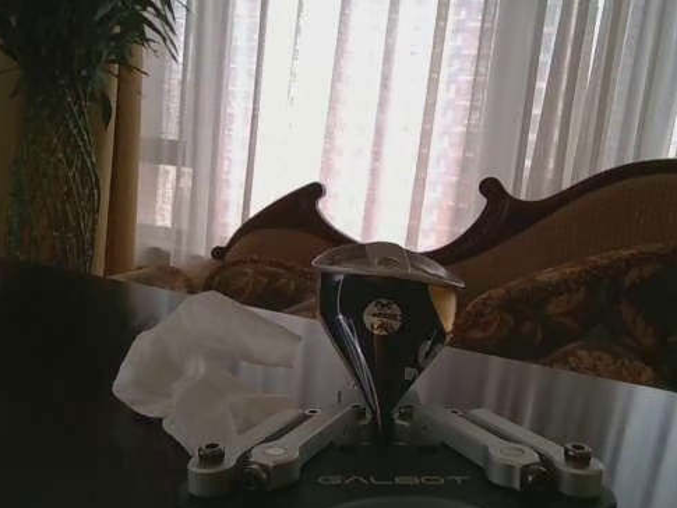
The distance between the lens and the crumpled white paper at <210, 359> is 0.9 ft.
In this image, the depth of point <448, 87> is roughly 7.1 ft.
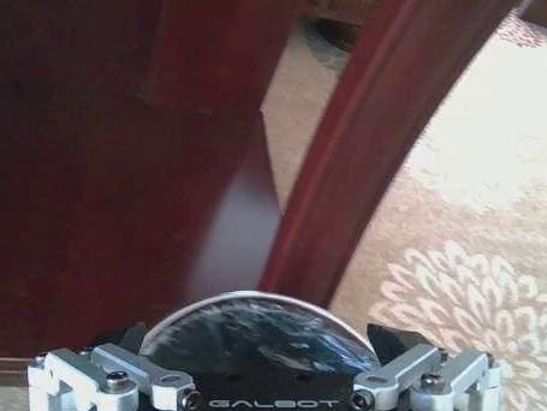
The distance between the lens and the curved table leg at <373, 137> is 1.2 ft.
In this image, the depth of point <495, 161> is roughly 3.6 ft.
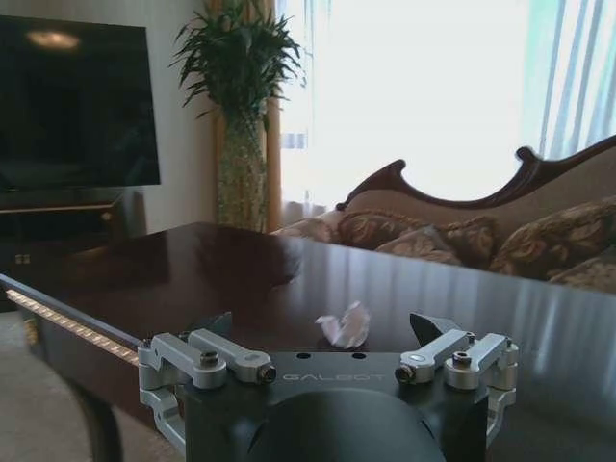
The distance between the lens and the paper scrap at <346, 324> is 1.4 ft.
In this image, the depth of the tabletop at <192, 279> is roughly 2.0 ft.
